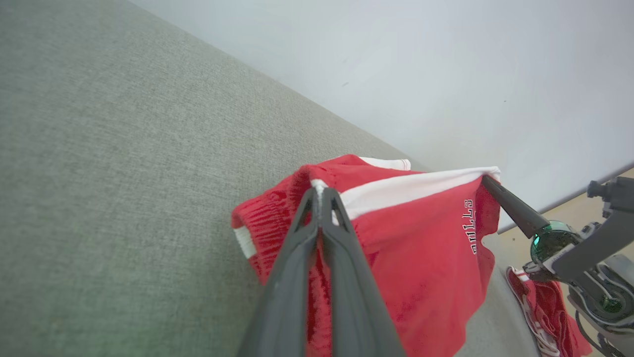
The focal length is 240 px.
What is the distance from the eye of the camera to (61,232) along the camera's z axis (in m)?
0.088

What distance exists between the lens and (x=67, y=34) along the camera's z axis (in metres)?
0.143

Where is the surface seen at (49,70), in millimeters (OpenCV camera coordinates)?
(-142, -54, 122)

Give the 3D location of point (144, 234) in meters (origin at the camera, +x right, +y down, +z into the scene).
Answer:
(-0.075, 0.028, 0.105)

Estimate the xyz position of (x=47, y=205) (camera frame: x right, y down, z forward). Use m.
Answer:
(-0.105, 0.014, 0.090)

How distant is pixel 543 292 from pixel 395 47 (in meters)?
0.454

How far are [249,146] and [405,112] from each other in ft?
1.496

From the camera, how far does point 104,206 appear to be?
0.334ft

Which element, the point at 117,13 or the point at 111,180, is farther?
the point at 117,13

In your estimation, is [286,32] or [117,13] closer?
[117,13]

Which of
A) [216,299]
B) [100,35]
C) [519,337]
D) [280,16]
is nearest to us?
[216,299]

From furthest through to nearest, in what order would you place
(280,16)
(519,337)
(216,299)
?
(280,16) → (519,337) → (216,299)

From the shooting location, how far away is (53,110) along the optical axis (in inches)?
4.38

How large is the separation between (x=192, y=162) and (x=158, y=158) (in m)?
0.017

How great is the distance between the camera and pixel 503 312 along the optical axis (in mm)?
293

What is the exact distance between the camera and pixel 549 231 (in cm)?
22.0

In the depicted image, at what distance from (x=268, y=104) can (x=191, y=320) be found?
0.187m

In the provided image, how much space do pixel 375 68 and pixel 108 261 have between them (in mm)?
487

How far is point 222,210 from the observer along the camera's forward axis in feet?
0.440

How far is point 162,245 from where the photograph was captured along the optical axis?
4.20 inches

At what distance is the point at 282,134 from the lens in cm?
21.5

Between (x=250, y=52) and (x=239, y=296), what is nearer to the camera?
(x=239, y=296)

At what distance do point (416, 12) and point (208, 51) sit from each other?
361 mm
